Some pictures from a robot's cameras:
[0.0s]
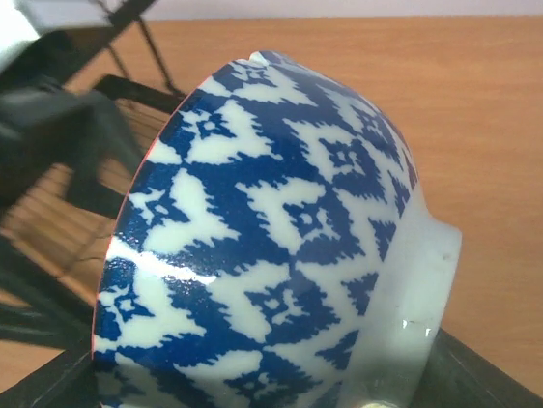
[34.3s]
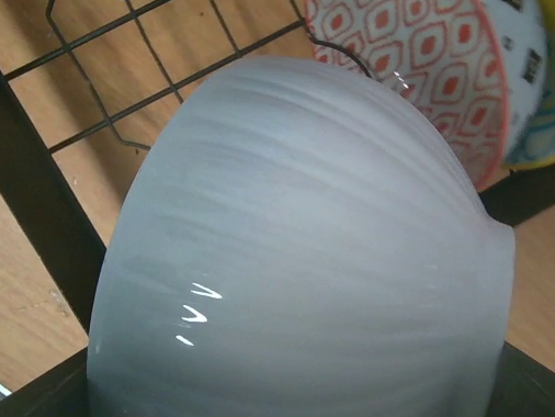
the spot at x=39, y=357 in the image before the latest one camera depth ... 17 in
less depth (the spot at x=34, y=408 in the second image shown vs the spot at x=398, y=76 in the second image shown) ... the spot at x=34, y=408 in the second image shown
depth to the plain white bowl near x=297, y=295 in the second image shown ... 3 in
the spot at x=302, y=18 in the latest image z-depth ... 8 in
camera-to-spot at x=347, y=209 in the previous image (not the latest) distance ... 3 in
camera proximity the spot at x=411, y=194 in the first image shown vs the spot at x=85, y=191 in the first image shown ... the spot at x=411, y=194 in the first image shown
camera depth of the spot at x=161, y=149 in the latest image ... 3 in
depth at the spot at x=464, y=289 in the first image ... 16 in
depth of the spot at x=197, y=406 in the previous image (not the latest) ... 3 in
